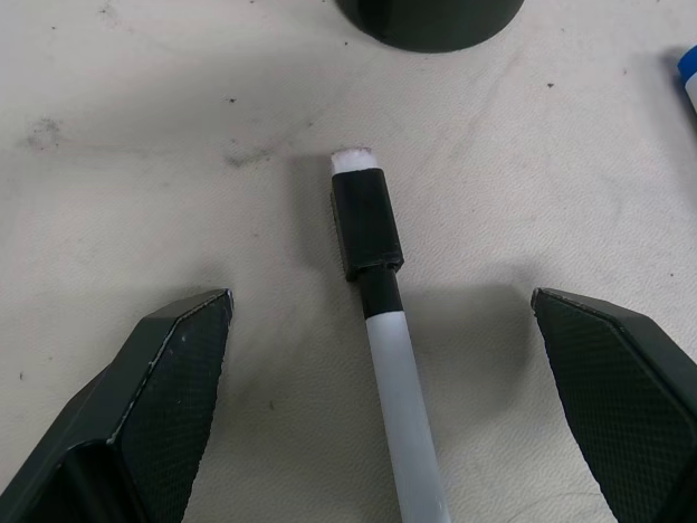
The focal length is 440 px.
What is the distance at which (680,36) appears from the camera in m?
0.138

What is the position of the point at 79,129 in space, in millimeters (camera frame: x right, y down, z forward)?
(-73, -36, 118)

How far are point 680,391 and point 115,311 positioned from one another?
0.109 metres

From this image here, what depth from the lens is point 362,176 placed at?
0.335 ft

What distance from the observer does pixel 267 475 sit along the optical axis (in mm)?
89

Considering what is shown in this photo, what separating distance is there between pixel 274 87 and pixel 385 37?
0.121 ft

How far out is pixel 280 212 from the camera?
0.366 ft

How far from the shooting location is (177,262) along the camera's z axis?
10.6 centimetres

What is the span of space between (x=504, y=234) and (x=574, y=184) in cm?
2.6

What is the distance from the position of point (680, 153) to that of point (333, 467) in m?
0.126

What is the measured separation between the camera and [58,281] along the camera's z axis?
10.4cm

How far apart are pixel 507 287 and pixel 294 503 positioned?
0.069 m

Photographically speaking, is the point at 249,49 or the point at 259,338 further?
the point at 249,49

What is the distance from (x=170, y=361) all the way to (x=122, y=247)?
0.051 metres

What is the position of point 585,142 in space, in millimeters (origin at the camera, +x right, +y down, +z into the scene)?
(67, -34, 123)

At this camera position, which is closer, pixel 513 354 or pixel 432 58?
pixel 513 354

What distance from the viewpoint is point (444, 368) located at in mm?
99

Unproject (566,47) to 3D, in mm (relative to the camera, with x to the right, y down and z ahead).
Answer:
(67, -66, 135)

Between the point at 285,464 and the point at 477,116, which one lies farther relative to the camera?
the point at 477,116

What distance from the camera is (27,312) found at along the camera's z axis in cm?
10.1

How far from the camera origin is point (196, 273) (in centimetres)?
10.5
